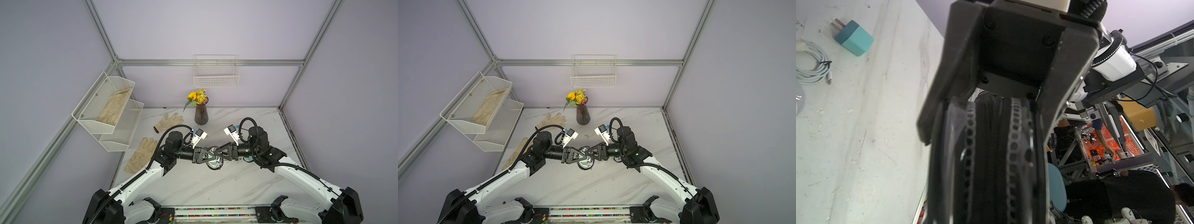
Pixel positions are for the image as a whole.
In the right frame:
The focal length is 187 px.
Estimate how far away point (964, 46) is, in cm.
9.7
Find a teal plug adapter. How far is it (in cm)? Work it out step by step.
Location: (853, 38)
Edges: (842, 45), (858, 25)
Size in the image = sqrt((858 - 842)^2 + (45 - 25)^2) = 26 px
True size: about 4.3 cm
Distance = focal length * true size / size in the image = 187 * 4.3 / 26 = 30.9 cm
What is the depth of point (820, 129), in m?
0.255
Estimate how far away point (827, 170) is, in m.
0.243
